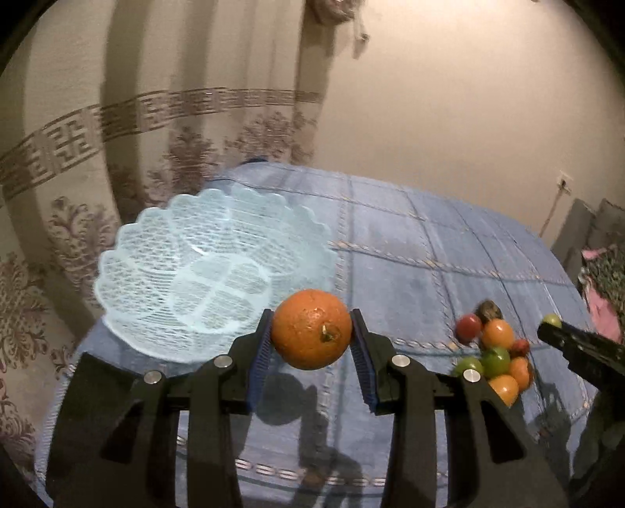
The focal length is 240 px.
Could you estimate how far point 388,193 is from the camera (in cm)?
47.1

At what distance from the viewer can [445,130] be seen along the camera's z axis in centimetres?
89.4

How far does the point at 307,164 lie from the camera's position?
1.124 metres

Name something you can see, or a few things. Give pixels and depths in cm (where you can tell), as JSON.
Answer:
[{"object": "pale blue lattice basket", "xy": [116, 250], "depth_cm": 17.8}, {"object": "patterned curtain", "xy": [78, 137]}]

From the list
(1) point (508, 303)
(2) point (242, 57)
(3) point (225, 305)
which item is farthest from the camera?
(2) point (242, 57)

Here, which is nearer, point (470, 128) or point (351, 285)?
point (351, 285)

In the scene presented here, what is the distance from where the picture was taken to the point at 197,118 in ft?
1.118

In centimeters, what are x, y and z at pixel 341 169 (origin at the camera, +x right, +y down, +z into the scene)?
(15.4, -43.0, 113.1)

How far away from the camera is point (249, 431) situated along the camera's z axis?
0.131 m

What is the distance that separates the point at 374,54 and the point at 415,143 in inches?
18.65

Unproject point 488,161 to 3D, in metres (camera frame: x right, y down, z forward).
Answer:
(0.908, -0.482, 0.904)

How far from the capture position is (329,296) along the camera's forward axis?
109 millimetres

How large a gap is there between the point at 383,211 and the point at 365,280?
18.0 cm

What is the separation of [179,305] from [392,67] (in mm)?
1181

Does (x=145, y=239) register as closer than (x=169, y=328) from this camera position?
No

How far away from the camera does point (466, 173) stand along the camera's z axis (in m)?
0.979

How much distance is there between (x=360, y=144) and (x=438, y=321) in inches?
40.08

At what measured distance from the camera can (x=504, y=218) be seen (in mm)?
479
